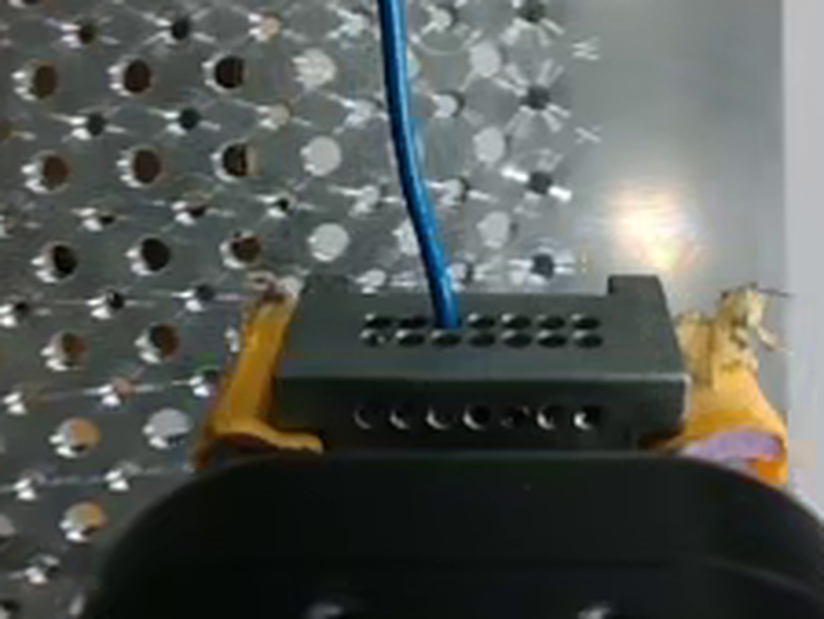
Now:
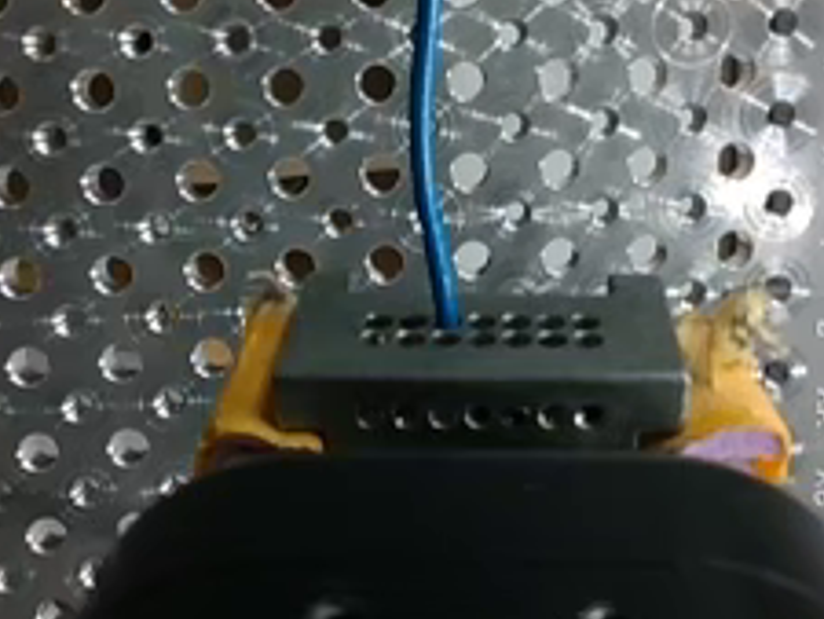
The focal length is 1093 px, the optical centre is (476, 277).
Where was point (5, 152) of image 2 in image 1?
out of view
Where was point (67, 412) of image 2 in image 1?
out of view
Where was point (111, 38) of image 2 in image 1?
out of view
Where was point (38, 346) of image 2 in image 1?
out of view
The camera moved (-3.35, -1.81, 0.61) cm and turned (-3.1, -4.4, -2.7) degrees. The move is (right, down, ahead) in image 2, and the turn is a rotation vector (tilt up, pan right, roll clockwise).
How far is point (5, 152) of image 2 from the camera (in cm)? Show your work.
In image 1: out of view, so can't triangulate
Estimated depth ~ 23.8 cm
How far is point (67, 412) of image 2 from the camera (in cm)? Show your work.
In image 1: out of view, so can't triangulate
Estimated depth ~ 24.9 cm
